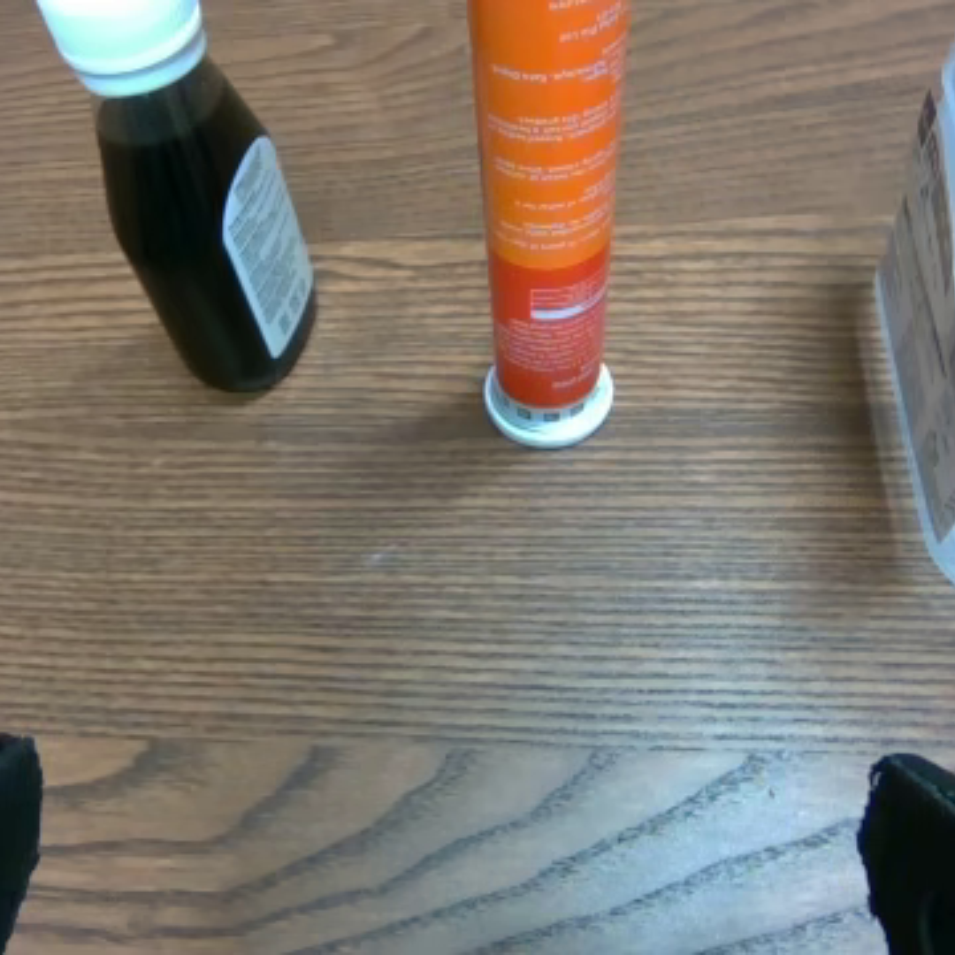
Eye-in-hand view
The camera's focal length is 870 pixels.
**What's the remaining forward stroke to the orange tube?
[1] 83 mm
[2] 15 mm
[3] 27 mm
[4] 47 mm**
1

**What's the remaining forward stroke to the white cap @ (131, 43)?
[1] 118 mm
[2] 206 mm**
1

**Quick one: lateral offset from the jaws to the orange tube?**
right: 16 mm

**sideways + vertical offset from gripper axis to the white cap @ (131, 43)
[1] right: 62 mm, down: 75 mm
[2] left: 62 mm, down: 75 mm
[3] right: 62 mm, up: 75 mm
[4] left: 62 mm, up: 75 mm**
4

